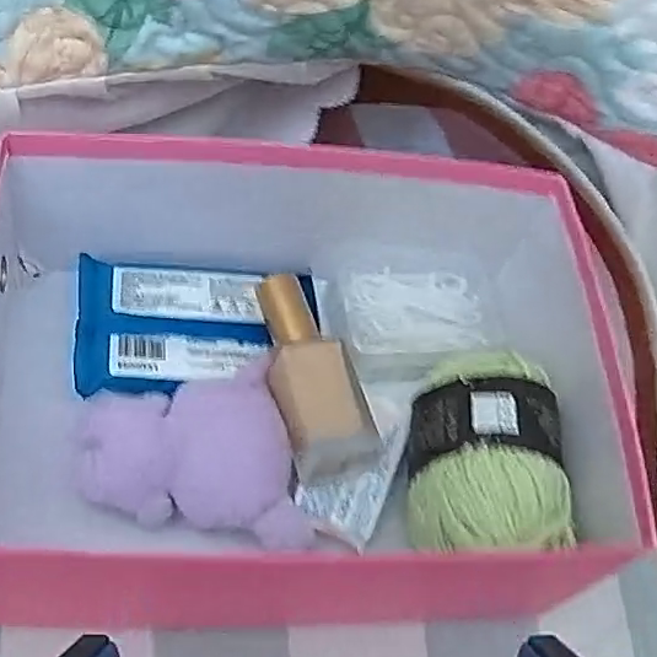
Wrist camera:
(1) Is a gripper opening of 0.75 inches wide enough to fit around the gold-capped bottle? Yes or no?
Solution: No
(2) Moving the pink box @ 302,586 horizontally to reach the green yarn ball: right or left?
Solution: Right
(3) Going by the image alone, is the blue packet on the right or the left of the green yarn ball?
Solution: Left
(4) The spot occupied by the gold-capped bottle @ 314,383 is where the pink box @ 302,586 needs to end up; what move in the camera's left/right, up/down and forward/back directions gets it there?
Solution: Right by 0.2 inches; up by 3.3 inches; forward by 2.9 inches
(5) Look at the lilac plush toy: is the green yarn ball to its left or its right in the photo?
Solution: Right
(6) With the lilac plush toy as the fixed target, is the pink box @ 302,586 moved down or up in the image?
Solution: Up
